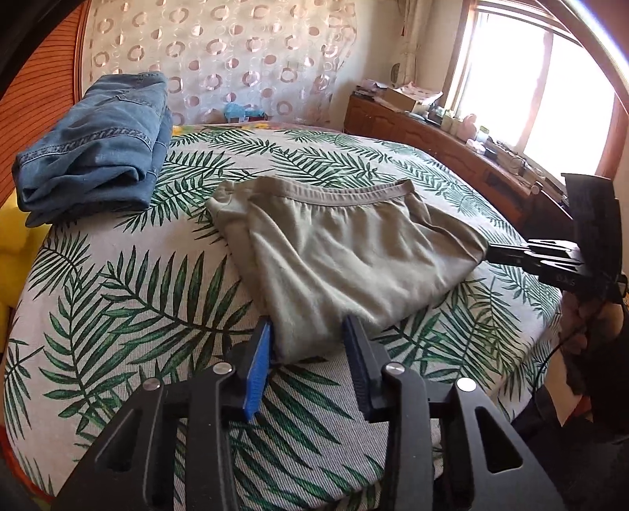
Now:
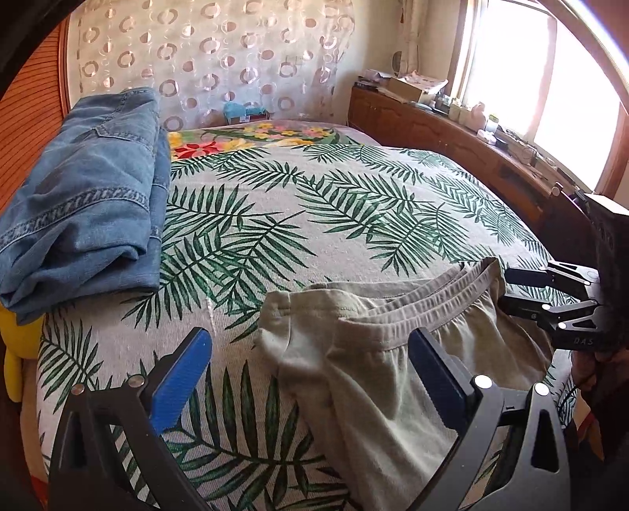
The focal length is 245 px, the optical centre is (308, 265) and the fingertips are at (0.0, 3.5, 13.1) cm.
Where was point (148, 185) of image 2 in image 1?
[153, 137]
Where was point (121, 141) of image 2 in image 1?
[137, 104]
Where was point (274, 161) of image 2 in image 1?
[257, 138]
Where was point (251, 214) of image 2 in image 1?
[231, 168]
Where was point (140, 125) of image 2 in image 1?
[152, 97]
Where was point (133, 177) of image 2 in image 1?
[144, 127]
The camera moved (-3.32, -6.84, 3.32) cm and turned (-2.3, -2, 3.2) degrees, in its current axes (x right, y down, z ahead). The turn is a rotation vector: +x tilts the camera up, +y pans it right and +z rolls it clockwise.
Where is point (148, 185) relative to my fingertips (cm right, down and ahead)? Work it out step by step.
Match in image 1: (153, 137)
Lens distortion: too large to triangulate
Depth by eye ≈ 15.7 cm
Right of the camera ≈ -12.9 cm
Down from the camera ≈ -6.4 cm
Offset = (right, down, depth) - fingertips = (-12.9, -6.4, 15.7) - (0.0, 3.5, 13.1) = (-12.9, -9.9, 2.6) cm
Between the fingers? no
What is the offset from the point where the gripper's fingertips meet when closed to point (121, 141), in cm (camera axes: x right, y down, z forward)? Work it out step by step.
Match in image 1: (137, 104)
Lens distortion: too large to triangulate
Depth by eye ≈ 13.9 cm
Right of the camera ≈ -15.7 cm
Down from the camera ≈ -10.4 cm
Offset = (right, down, depth) - fingertips = (-15.7, -10.4, 13.9) - (0.0, 3.5, 13.1) = (-15.7, -13.9, 0.8) cm
Between the fingers? no
